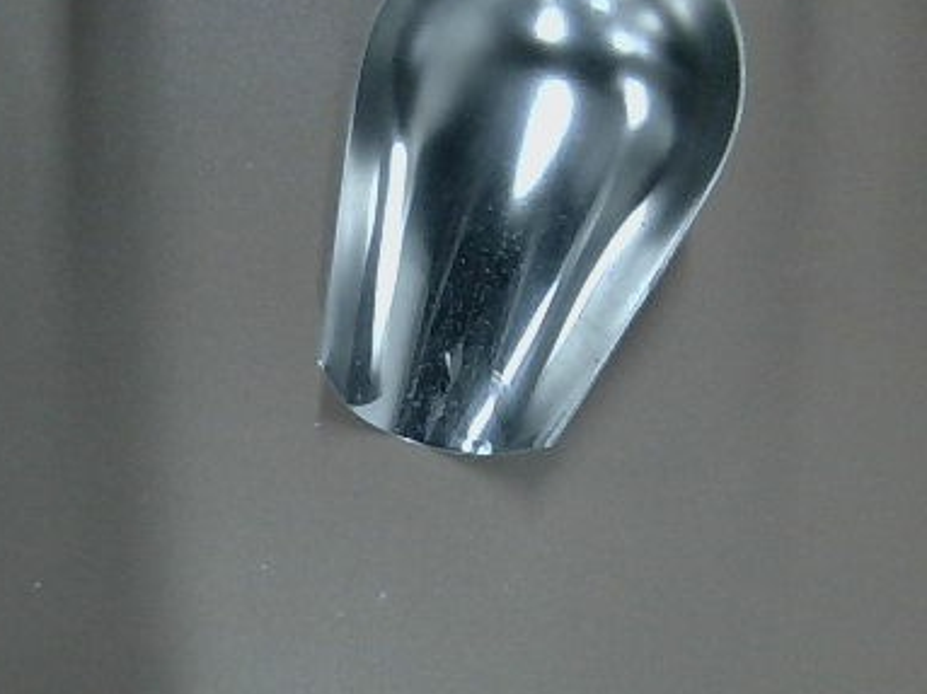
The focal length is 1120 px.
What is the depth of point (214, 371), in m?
0.323
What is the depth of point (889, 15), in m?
0.320
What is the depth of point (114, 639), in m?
0.326
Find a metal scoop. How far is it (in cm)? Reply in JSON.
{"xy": [553, 81], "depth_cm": 29.1}
